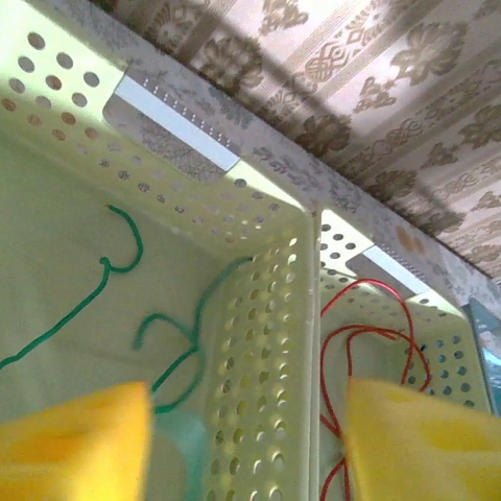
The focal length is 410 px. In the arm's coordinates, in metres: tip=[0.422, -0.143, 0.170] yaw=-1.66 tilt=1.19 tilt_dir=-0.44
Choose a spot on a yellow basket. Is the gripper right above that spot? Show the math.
Yellow basket: pixel (14, 161)
Going straight down, the gripper lands at: (42, 465)
Error right in the picture: about -0.058 m
Error up in the picture: about 0.155 m
Picture right, in the arm's axes = (cos(yaw), sin(yaw)) = (cos(-1.66), sin(-1.66)) = (-0.089, -0.996)
Picture up, in the arm's axes = (-sin(yaw), cos(yaw)) = (0.996, -0.089)
Move = error right * picture right + error up * picture up = -0.058 * (-0.089, -0.996) + 0.155 * (0.996, -0.089) = (0.160, 0.044) m
Goal = tip + move = (0.422, -0.143) + (0.160, 0.044) = (0.582, -0.099) m
Distance to move = sqrt(0.160^2 + 0.044^2) = 0.166 m
Lined up (within 0.02 m)? 0.166 >= 0.02, so no
